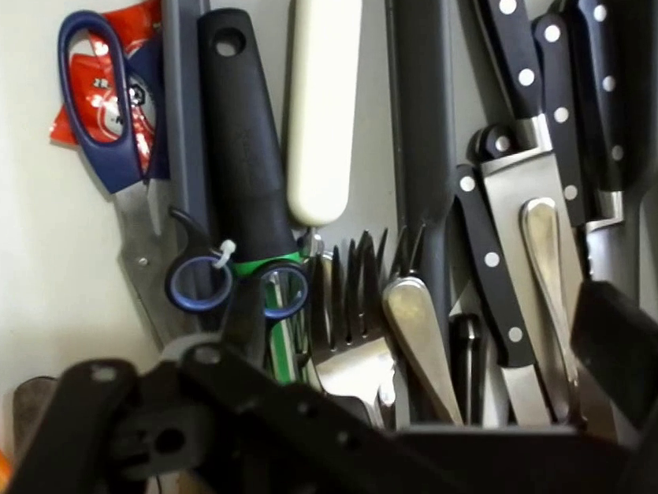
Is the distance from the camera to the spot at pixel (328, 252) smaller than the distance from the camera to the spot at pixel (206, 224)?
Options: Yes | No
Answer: No
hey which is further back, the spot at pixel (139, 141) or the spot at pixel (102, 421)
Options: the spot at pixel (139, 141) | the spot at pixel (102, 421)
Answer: the spot at pixel (139, 141)
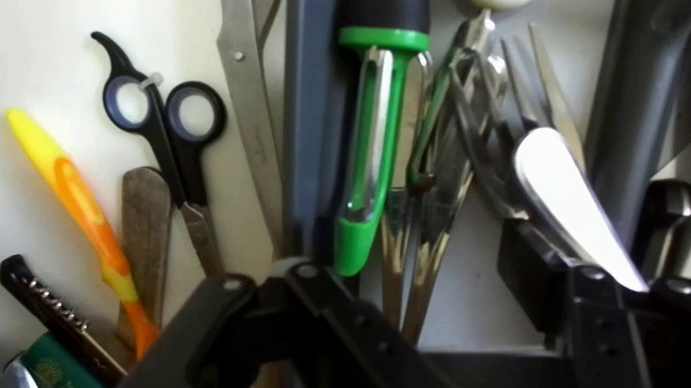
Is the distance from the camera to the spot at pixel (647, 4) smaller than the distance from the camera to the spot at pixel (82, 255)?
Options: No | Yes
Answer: Yes
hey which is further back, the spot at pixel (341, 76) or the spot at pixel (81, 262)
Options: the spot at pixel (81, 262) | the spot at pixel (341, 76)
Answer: the spot at pixel (81, 262)
